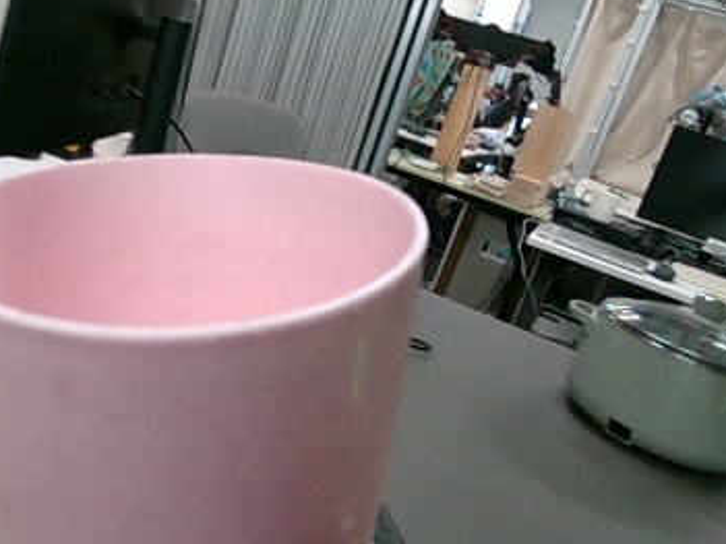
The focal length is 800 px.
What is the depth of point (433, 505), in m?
0.71
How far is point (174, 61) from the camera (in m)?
1.02
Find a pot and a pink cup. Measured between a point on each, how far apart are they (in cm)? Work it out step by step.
Pot: pixel (685, 387), depth ~ 91.8 cm
Pink cup: pixel (174, 331), depth ~ 7.8 cm
Difference across the image ~ 52.6 cm
Depth difference = 91.8 - 7.8 = 84.0 cm
Straight-line distance = sqrt(difference across the image**2 + depth difference**2) = sqrt(52.6**2 + 84.0**2) = 99.1 cm
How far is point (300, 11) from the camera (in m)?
2.55
